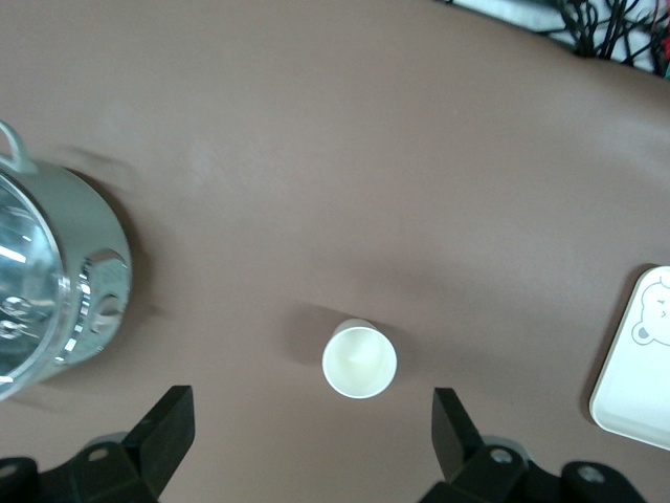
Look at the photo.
Which of pixel (594, 481) or pixel (647, 42) is the shorter distance from the camera?
pixel (594, 481)
Distance from pixel (48, 371) to pixel (647, 42) in inches? Digits only.
29.6
Can you tell if pixel (338, 209) is more than 50 inches away from the camera? (Y/N)
N
distance from camera to pixel (551, 139) in inches? Digits only.
19.4
Q: distance between pixel (262, 418) and pixel (594, 481) in inches? Digits only.
18.7
How far is pixel (575, 202) from me, looking through this camera in inches? Digits only.
19.7
hey which is further back, pixel (262, 418) or pixel (48, 371)
pixel (262, 418)
If you measured straight from pixel (575, 202) to pixel (551, 139) with a ruler, what would you get in inches? Digits only.
3.3
